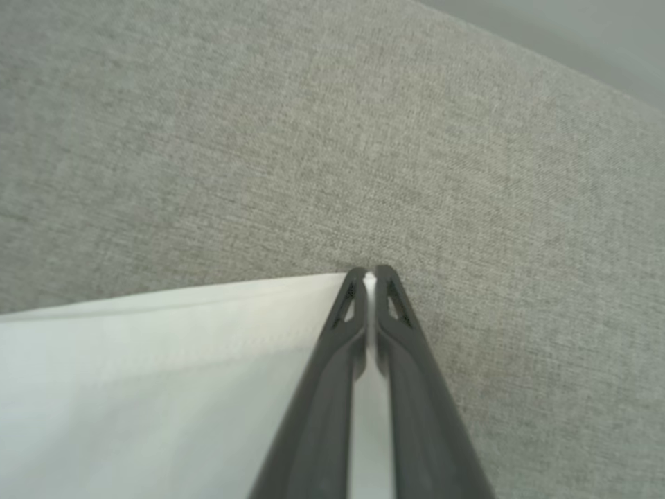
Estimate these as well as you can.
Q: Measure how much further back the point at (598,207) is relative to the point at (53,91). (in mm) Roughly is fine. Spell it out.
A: twenty-two millimetres
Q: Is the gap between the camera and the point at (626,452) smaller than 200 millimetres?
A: yes
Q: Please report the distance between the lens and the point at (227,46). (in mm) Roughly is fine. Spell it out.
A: one hundred five millimetres
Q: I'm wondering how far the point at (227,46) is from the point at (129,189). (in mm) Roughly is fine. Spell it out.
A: fifty-two millimetres
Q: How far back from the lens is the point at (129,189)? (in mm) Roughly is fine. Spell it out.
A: ninety-four millimetres
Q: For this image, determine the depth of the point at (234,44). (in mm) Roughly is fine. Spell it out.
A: one hundred six millimetres
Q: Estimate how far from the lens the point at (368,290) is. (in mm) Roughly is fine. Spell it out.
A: ninety-four millimetres
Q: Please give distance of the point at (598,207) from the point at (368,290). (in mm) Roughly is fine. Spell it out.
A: ninety-five millimetres
